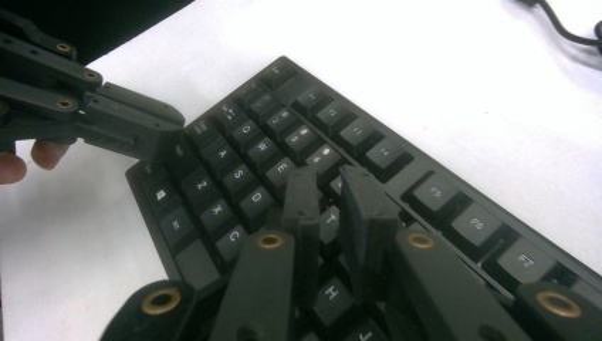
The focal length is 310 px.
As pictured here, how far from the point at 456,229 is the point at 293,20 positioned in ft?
0.72

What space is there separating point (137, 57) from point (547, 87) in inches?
12.71

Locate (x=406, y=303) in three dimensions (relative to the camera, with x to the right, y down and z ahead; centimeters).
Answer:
(2.2, 2.8, 6.4)

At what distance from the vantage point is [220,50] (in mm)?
265

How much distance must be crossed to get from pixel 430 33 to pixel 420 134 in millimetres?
89

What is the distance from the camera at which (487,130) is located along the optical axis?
6.36 inches

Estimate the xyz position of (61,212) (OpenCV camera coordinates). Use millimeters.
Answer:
(-160, 28, 205)

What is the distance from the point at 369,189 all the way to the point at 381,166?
5.5 cm

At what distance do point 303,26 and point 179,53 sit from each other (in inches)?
4.52

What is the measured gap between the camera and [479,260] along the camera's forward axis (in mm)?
111

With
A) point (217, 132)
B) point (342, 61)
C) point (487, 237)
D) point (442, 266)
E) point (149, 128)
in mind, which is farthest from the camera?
point (342, 61)

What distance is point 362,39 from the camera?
0.23m

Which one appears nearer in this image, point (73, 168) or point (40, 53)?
point (40, 53)

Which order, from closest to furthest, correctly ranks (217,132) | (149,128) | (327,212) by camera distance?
(327,212), (149,128), (217,132)

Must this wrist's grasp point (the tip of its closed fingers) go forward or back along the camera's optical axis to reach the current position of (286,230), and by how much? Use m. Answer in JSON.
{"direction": "back", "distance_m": 0.040}

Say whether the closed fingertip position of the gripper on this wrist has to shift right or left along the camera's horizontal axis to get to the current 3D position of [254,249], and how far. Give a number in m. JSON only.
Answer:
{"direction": "left", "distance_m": 0.018}

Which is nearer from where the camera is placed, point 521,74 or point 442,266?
point 442,266

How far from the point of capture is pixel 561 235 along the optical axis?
0.417 ft

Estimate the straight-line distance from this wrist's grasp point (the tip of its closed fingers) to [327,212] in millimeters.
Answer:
24

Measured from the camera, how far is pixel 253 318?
4.8 centimetres

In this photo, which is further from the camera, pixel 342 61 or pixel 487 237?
pixel 342 61

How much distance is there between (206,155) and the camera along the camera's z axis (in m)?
0.17

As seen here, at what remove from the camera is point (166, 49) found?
289 millimetres

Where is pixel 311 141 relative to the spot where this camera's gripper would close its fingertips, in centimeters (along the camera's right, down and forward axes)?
(-0.3, -2.1, 4.6)

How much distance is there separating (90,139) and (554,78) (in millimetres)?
246

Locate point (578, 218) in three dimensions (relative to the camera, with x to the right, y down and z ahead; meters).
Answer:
(0.117, 0.020, 0.129)

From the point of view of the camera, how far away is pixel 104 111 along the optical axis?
0.472 ft
